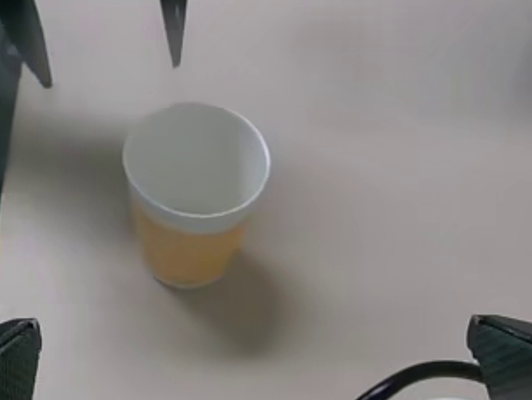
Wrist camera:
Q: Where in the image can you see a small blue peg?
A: This photo doesn't show any small blue peg.
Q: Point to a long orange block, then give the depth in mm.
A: No long orange block in view, so I can't say.
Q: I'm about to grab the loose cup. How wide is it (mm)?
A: 64 millimetres
